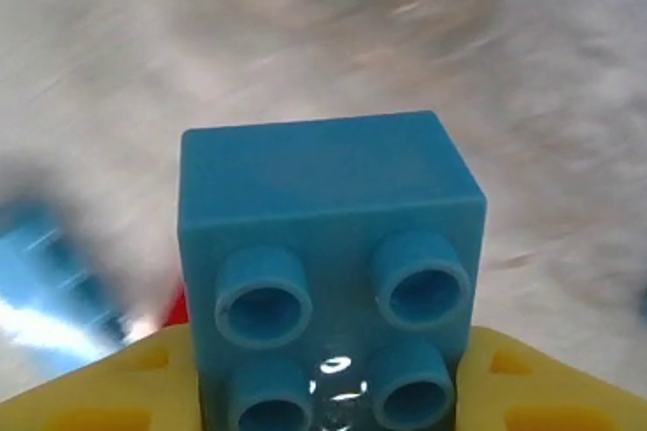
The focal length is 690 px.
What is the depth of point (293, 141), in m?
0.08
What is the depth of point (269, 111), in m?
0.25
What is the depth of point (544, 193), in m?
0.30
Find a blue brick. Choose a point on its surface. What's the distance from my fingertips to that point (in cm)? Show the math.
Where the fingertips would meet: at (326, 373), depth: about 9.3 cm
Blue brick: at (334, 232), depth: about 7.1 cm
Ahead = object depth - fingertip depth = 7.1 - 9.3 = -2.2 cm
Right of the fingertips: about 0.0 cm
Down from the fingertips: about -2.3 cm
Distance = sqrt(ahead^2 + right^2 + down^2) = sqrt((-2.2)^2 + 0.0^2 + (-2.3)^2) = 3.2 cm
